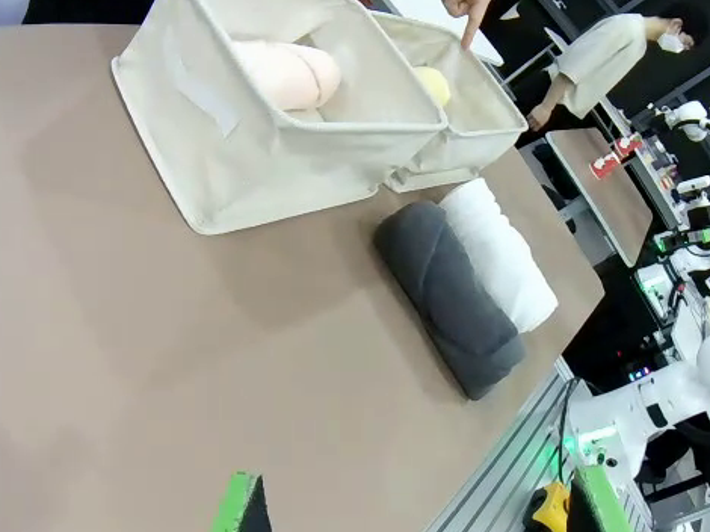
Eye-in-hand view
1. Is the breadth of the dark grey towel @ (478, 342) smaller than 5 cm?
(a) No
(b) Yes
(a)
2. Could you tell me how far apart the dark grey towel @ (478, 342) and the white towel @ (497, 251) really are?
(a) 9.8 cm
(b) 16.9 cm
(b)
3. What is the longest measurement of the dark grey towel @ (478, 342)?
(a) 11.2 cm
(b) 20.8 cm
(c) 3.3 cm
(d) 6.0 cm
(b)
4. For this image, determine the depth of the white towel @ (497, 251).
(a) 13.0 cm
(b) 39.3 cm
(c) 68.4 cm
(d) 22.6 cm
(c)
5. Find the distance between the dark grey towel @ (478, 342) and the camera.
(a) 56.4 cm
(b) 110.1 cm
(c) 14.8 cm
(d) 28.9 cm
(a)
